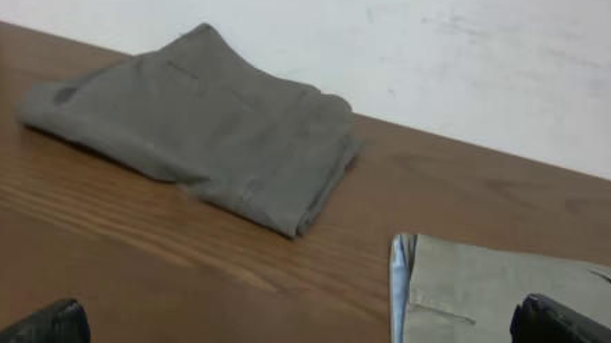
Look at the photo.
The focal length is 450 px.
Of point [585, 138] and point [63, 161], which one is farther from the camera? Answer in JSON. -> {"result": "point [585, 138]"}
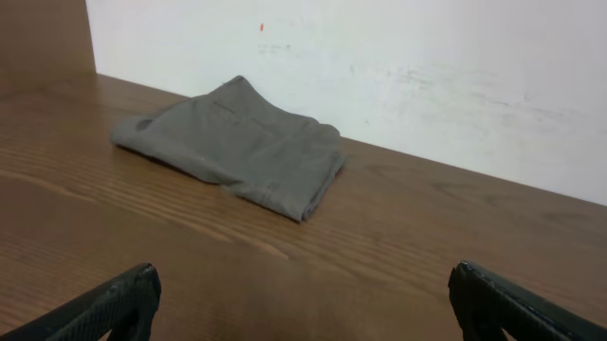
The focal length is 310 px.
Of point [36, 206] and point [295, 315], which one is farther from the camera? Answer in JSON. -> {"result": "point [36, 206]"}
